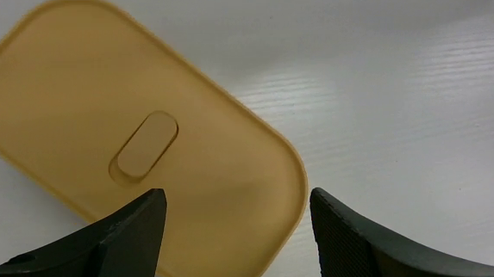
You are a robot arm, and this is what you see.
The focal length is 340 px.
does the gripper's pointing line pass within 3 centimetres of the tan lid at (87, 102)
No
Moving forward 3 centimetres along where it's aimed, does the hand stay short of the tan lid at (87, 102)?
Yes
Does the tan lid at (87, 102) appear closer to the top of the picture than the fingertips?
Yes
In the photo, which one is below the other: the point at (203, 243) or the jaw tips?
The point at (203, 243)
